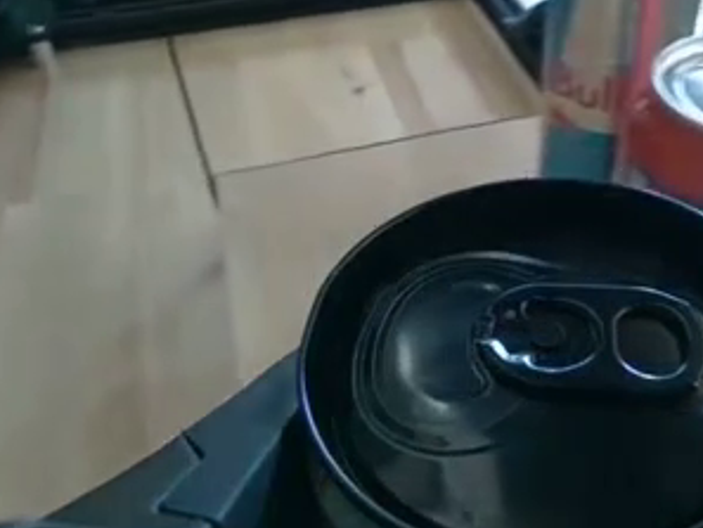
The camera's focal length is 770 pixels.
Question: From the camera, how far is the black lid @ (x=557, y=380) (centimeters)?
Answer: Somewhere near 7.3 cm.

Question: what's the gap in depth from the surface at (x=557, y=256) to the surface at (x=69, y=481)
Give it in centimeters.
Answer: Around 22.6 cm deeper.

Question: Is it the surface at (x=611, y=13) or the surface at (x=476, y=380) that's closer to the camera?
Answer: The surface at (x=476, y=380) is closest.

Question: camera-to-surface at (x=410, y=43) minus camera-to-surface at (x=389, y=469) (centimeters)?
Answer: The surface at (x=410, y=43) is farther by 47.4 cm.

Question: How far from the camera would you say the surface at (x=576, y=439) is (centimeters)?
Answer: It's about 7.1 cm away.

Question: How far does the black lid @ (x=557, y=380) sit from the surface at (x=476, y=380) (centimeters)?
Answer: Somewhere around 0.8 cm.

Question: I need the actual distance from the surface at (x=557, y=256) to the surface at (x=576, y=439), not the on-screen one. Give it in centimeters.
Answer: It comes to 2.7 cm.

